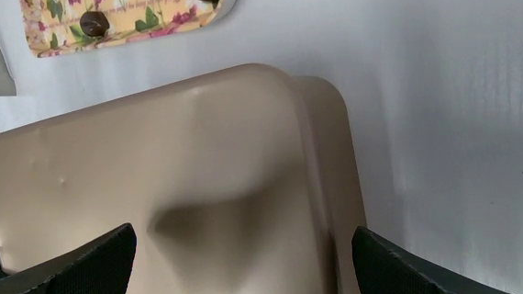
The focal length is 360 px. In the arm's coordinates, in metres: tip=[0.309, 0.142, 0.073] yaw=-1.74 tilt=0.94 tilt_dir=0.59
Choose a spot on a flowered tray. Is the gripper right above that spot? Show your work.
Flowered tray: at (144, 5)
Where the gripper would land: (242, 236)
Error right in the image ~ -0.142 m
Error up in the image ~ 0.118 m
Image right, in the arm's axes = (cos(yaw), sin(yaw)) = (cos(-1.74), sin(-1.74)) = (-0.168, -0.986)
Image up, in the arm's axes = (-sin(yaw), cos(yaw)) = (0.986, -0.168)
Move = error right * image right + error up * image up = -0.142 * (-0.168, -0.986) + 0.118 * (0.986, -0.168) = (0.140, 0.120) m
Target = tip + move = (0.309, 0.142) + (0.140, 0.120) = (0.449, 0.262) m
Length of the move = sqrt(0.140**2 + 0.120**2) = 0.184 m
Lined up (within 0.02 m)? 0.184 >= 0.02, so no
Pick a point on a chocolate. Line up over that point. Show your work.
Chocolate: at (94, 21)
Where the gripper would land: (242, 236)
Error right in the image ~ -0.201 m
Error up in the image ~ 0.115 m
Image right, in the arm's axes = (cos(yaw), sin(yaw)) = (cos(-1.74), sin(-1.74)) = (-0.168, -0.986)
Image up, in the arm's axes = (-sin(yaw), cos(yaw)) = (0.986, -0.168)
Move = error right * image right + error up * image up = -0.201 * (-0.168, -0.986) + 0.115 * (0.986, -0.168) = (0.147, 0.179) m
Target = tip + move = (0.309, 0.142) + (0.147, 0.179) = (0.456, 0.321) m
Length of the move = sqrt(0.147**2 + 0.179**2) = 0.232 m
Lined up before the move (within 0.02 m)? 0.232 >= 0.02, so no
